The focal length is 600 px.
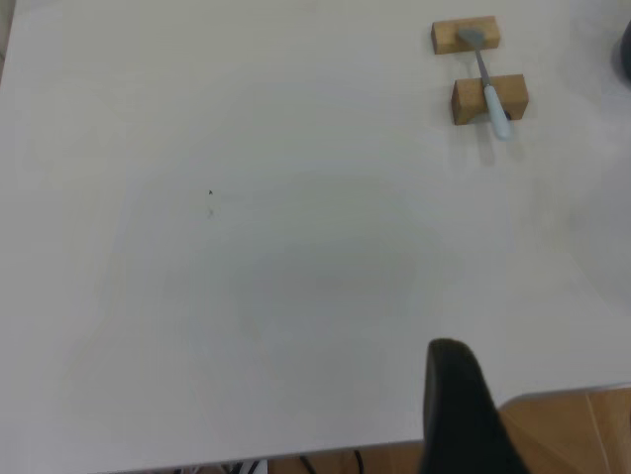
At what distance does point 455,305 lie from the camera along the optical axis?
48.9 cm

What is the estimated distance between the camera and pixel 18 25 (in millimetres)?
672

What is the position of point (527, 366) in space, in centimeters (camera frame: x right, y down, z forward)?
(16.2, 9.9, 46.4)

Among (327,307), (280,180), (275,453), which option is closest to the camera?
(275,453)

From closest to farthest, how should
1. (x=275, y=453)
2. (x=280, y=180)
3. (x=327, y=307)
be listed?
(x=275, y=453), (x=327, y=307), (x=280, y=180)

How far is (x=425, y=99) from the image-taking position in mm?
581

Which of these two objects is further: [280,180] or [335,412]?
[280,180]

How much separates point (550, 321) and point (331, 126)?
0.261 metres

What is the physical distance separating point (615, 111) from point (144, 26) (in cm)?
47.8

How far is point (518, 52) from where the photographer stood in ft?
1.953

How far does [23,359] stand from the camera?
1.648 ft

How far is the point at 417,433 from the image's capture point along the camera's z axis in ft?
1.473

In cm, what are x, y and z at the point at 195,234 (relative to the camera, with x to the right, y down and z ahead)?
(-10.6, -0.2, 53.9)

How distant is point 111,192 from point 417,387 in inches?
12.79

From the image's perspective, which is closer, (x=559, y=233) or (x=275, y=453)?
(x=275, y=453)

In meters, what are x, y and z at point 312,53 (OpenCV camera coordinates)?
(-0.003, -0.186, 0.619)

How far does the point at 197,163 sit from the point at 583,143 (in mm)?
351

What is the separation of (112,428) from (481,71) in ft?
1.468

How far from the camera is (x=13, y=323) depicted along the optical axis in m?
0.517

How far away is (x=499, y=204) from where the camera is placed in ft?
1.723

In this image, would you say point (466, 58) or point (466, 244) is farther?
point (466, 58)

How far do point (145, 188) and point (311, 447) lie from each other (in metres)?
0.278

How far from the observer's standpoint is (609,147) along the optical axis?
540mm
